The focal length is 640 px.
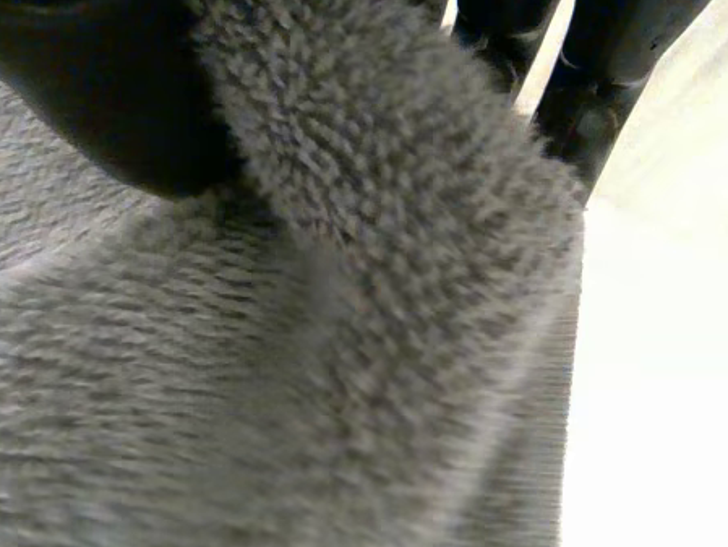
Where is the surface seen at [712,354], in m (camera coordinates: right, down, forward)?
(0.241, 0.056, 0.455)

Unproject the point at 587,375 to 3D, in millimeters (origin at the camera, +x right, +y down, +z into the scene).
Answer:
(139, 64, 405)

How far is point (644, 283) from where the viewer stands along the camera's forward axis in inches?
20.18

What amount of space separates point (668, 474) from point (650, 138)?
0.30m

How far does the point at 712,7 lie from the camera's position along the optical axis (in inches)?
19.37

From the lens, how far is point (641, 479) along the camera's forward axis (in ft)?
1.14

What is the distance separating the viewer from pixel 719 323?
490 millimetres

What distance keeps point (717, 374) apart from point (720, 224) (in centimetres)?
14.5

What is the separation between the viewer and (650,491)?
342mm

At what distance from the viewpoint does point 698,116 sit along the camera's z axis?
1.695 ft

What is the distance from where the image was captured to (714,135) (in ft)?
1.68

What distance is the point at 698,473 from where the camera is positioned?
1.187 ft

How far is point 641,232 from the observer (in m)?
0.56

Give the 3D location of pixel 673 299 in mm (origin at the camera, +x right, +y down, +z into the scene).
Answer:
(237, 20, 504)
